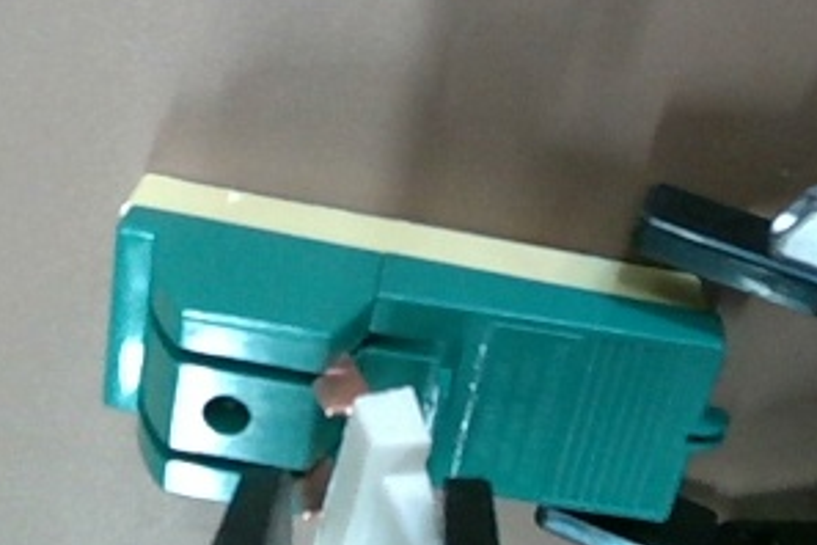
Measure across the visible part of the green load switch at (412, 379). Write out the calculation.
Physical size ≈ 12.0 cm
Edge pixels: (112, 324), (720, 436)
Size in the image = √((720 − 112)² + (436 − 324)²) = 618 px
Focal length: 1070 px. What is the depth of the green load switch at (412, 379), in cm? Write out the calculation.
Distance = focal length × physical size ÷ size in the image = 1070 × 12.0 ÷ 618 = 20.8 cm
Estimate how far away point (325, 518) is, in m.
0.167
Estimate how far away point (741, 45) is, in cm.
20.6
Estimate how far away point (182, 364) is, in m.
0.185
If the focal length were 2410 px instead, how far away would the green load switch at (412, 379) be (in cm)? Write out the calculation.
Distance = focal length × physical size ÷ size in the image = 2410 × 12.0 ÷ 618 = 46.8 cm
